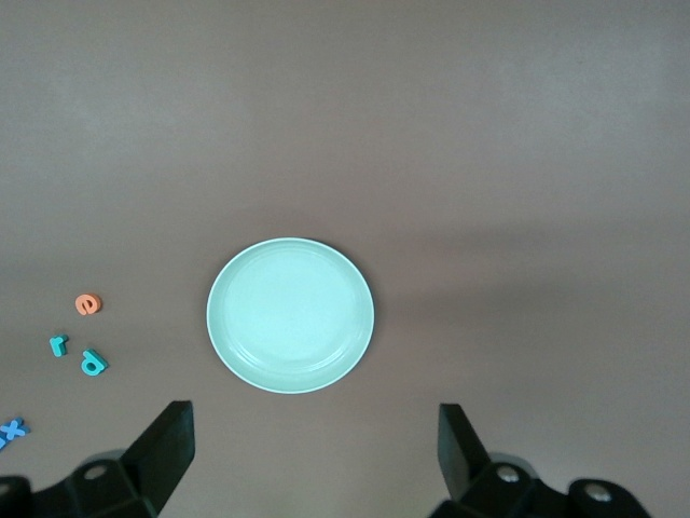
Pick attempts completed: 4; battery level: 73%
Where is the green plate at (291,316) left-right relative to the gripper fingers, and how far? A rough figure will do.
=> left by 56 millimetres
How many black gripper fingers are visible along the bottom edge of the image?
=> Two black gripper fingers are visible along the bottom edge of the image.
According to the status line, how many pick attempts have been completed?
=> According to the status line, 4 pick attempts have been completed.
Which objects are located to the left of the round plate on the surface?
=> Small, colourful letter-shaped pieces are located to the left of the plate.
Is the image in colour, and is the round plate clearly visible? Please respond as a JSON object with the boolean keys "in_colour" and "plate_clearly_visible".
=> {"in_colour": true, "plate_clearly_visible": true}
